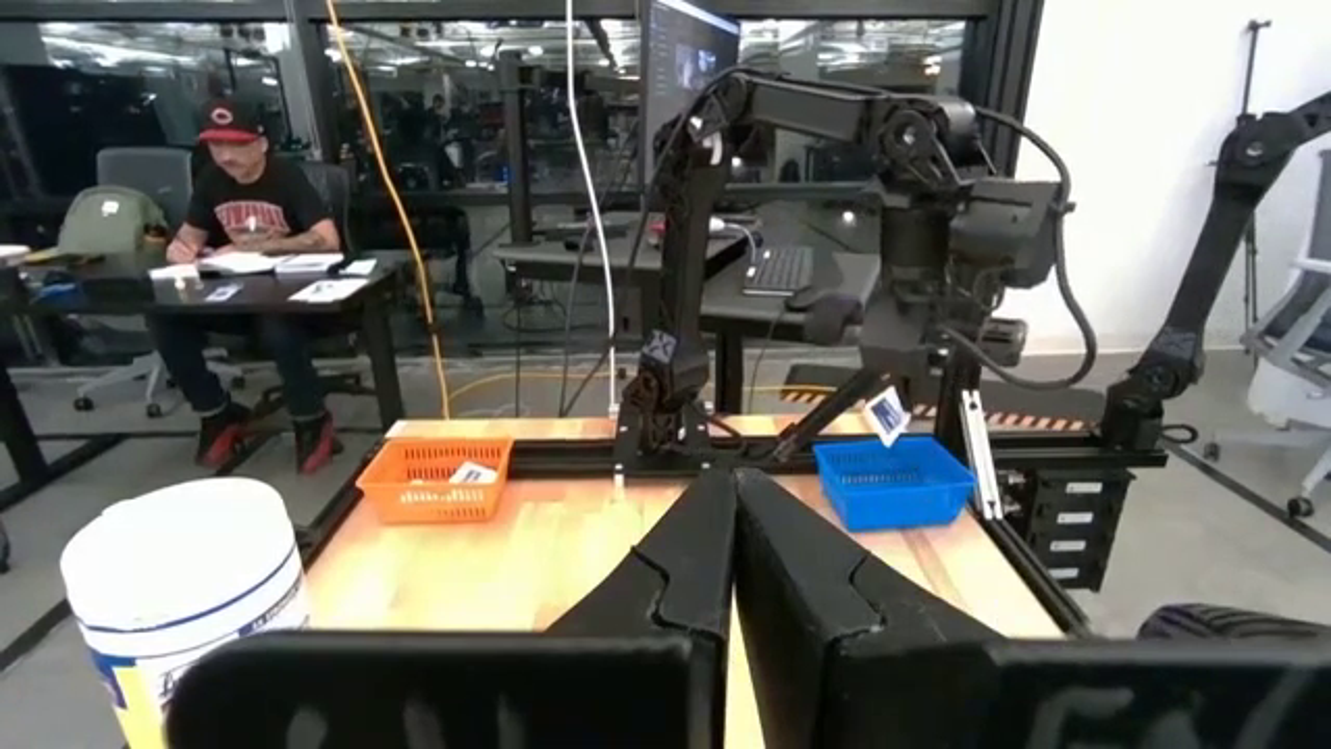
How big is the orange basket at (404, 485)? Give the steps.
Physical size ≈ 15.9 cm
Opposite edges: (358, 482), (506, 479)
Size in pixels = √((506 − 358)² + (482 − 479)²) = 148 px
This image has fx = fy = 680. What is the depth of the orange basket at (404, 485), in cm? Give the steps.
Depth = focal length × physical size / size in pixels = 680 × 15.9 / 148 = 73.1 cm
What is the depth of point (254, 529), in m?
0.403
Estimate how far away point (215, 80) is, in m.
3.019
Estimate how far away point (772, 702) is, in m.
0.079
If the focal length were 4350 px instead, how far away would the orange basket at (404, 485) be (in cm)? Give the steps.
Depth = focal length × physical size / size in pixels = 4350 × 15.9 / 148 = 467.3 cm
